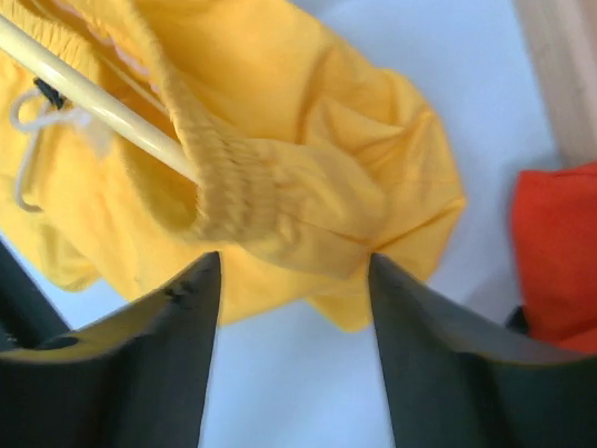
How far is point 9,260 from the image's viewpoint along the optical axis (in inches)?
14.52

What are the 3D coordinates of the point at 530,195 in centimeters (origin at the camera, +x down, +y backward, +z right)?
(-2.1, -30.5, 16.4)

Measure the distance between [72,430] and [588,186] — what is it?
0.319m

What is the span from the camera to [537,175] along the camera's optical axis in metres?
0.303

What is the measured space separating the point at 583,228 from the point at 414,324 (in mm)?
255

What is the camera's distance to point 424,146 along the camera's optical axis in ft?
0.984

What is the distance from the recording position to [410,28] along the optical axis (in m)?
0.352

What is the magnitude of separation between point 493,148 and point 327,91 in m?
0.152

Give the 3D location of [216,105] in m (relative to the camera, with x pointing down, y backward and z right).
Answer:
(-0.075, -0.271, -0.052)

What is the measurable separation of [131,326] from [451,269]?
29.4 centimetres

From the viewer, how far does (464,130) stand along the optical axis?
1.129 ft

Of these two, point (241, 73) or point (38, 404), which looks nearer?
point (38, 404)

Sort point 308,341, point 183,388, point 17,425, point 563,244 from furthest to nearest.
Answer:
point 308,341 > point 563,244 > point 183,388 > point 17,425

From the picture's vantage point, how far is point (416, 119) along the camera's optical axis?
0.300 metres

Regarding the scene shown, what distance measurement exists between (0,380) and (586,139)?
35.5 cm

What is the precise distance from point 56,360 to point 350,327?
29.2 centimetres

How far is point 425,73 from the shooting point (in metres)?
0.349

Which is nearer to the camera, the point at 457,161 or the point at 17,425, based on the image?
the point at 17,425

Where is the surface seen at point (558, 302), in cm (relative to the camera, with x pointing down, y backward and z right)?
(5.3, -29.3, 17.6)

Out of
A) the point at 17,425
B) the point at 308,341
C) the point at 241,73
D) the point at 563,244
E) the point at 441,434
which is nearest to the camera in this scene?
the point at 17,425

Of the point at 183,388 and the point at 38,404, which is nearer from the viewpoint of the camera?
the point at 38,404

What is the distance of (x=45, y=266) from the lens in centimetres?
35.1

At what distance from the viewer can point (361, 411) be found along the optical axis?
1.099 feet
